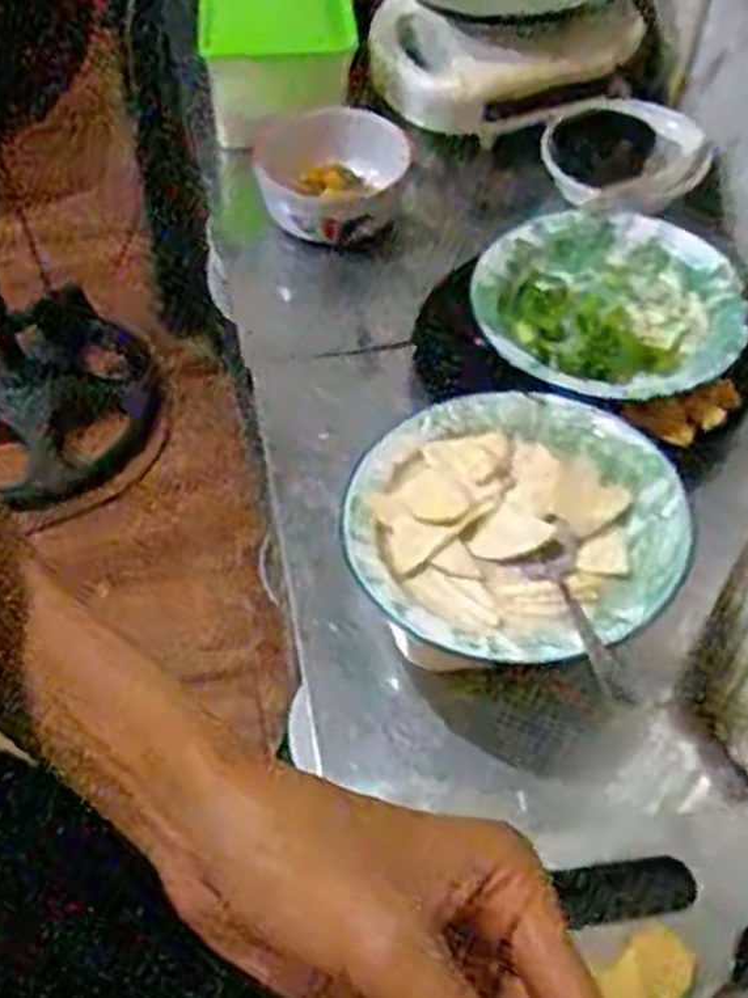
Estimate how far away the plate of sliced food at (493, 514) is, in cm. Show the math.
Opposite edges: (340, 530), (694, 530)
Physical span ≈ 23.4 cm
Apparent span = 694 - 340 = 354 px
Focal length ≈ 1010 px
Depth = focal length * physical span / apparent span = 1010 * 23.4 / 354 = 66.8 cm
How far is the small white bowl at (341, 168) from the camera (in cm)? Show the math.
Opposite edges: (251, 161), (413, 161)
Physical span ≈ 15.7 cm
Apparent span = 413 - 251 = 162 px
Depth = focal length * physical span / apparent span = 1010 * 15.7 / 162 = 97.9 cm
